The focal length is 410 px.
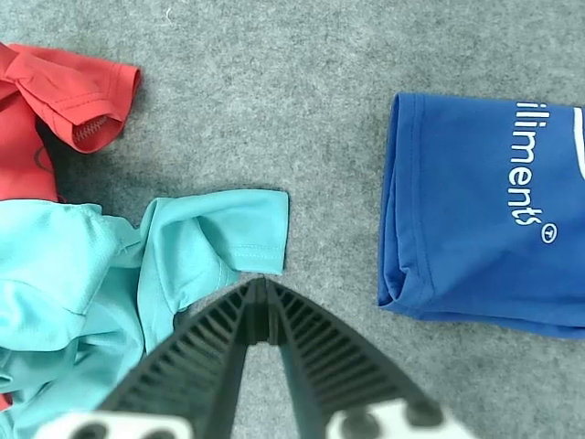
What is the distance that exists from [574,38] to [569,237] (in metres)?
0.14

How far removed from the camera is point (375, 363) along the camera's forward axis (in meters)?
0.09

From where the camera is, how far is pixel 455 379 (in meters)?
0.27

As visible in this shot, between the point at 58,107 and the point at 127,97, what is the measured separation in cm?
5.5

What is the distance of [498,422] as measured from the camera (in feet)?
0.88

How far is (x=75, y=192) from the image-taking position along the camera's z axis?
11.47 inches

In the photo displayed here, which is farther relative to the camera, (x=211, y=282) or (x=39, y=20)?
(x=39, y=20)

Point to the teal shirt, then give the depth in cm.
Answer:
(210, 238), 27.0 cm

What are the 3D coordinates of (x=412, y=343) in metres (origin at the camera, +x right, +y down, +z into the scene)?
(0.081, 0.082, 0.275)

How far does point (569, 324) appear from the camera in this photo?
0.25m

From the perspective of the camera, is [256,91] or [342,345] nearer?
[342,345]

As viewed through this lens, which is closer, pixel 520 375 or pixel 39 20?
pixel 520 375

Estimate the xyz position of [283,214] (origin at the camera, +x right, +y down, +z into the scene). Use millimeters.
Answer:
(-5, -4, 279)

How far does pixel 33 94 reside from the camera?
23.2cm

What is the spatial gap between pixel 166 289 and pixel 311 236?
0.326 ft

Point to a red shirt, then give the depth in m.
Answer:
[37,101], 0.234 m

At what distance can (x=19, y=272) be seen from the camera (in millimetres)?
209

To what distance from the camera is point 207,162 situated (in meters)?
0.29

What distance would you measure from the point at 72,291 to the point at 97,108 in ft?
0.36
